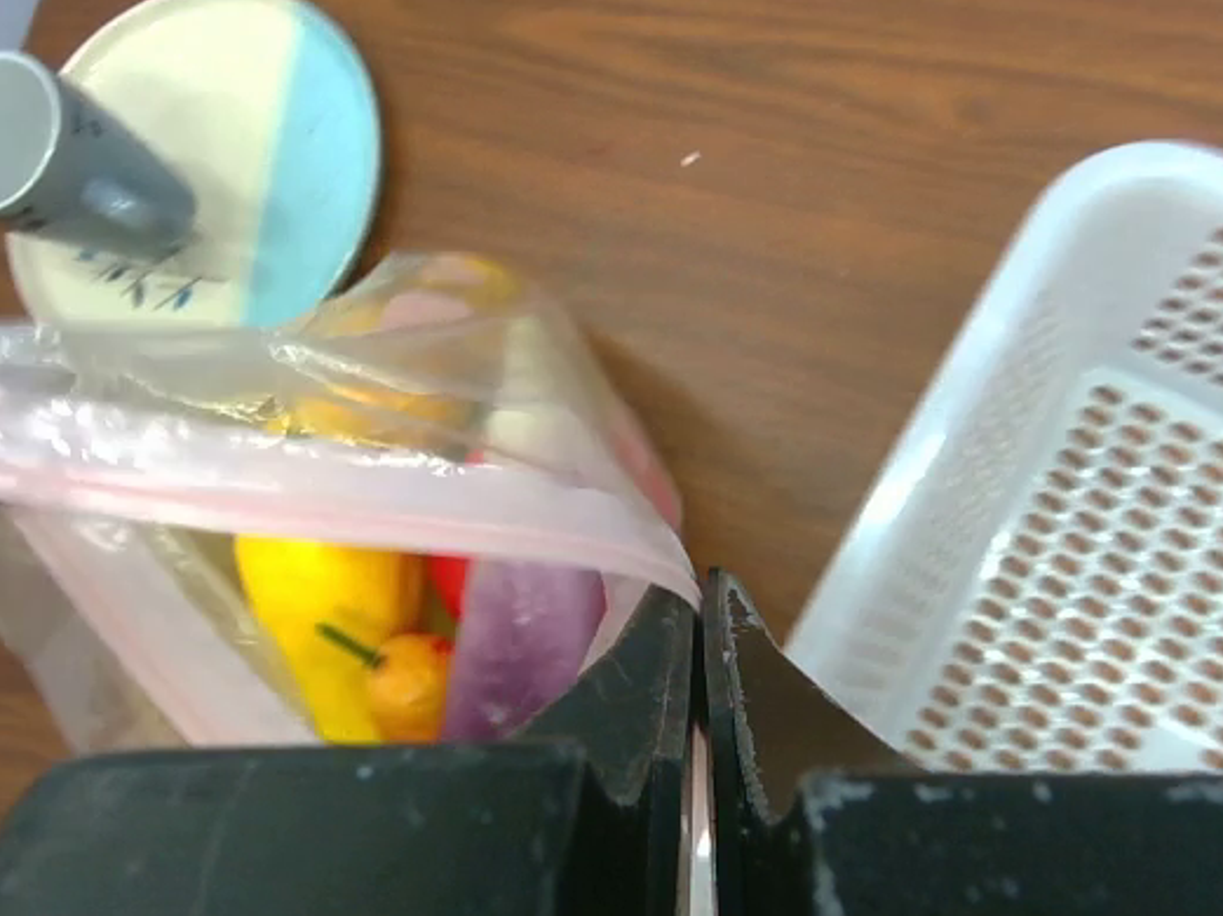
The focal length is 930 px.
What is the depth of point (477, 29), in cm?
44.3
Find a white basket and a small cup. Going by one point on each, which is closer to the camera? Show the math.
White basket: at (1142, 543), depth ≈ 35.0 cm
Small cup: at (36, 160), depth ≈ 38.9 cm
Depths: 35.0 < 38.9
Closer to the camera: white basket
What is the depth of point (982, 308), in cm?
27.6
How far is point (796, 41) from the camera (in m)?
0.410
